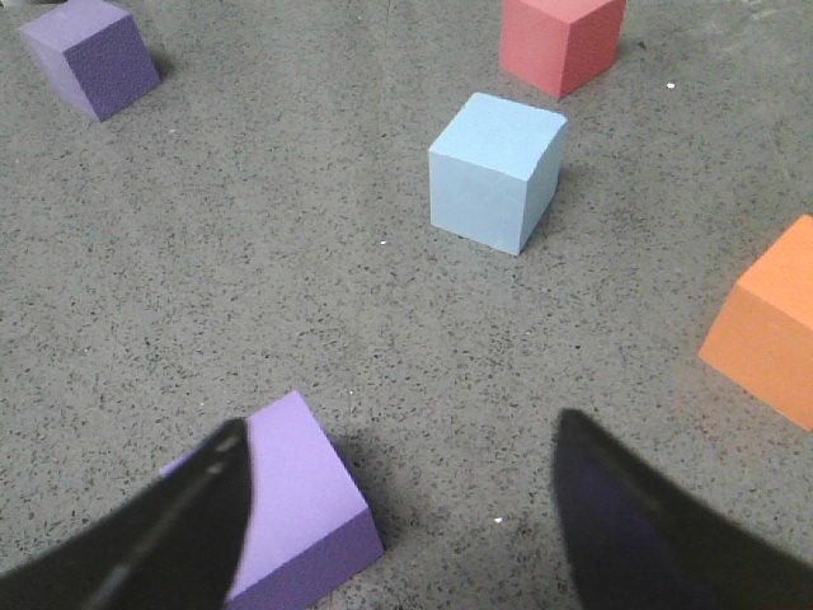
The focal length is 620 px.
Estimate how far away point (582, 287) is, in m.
0.360
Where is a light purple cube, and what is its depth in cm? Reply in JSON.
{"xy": [85, 43], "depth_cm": 44.9}
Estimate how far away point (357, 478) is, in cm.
30.0
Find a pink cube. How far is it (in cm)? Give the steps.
Position in the image: (560, 43)
Opposite edges: (501, 48), (616, 48)
Size in pixels = 616 - 501 = 115 px
Physical size ~ 8.5 cm
Distance from the camera = focal length * physical size / size in pixels = 620 * 8.5 / 115 = 45.8 cm
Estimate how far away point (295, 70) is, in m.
0.512
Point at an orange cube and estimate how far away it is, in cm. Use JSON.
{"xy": [757, 343], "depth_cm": 29.0}
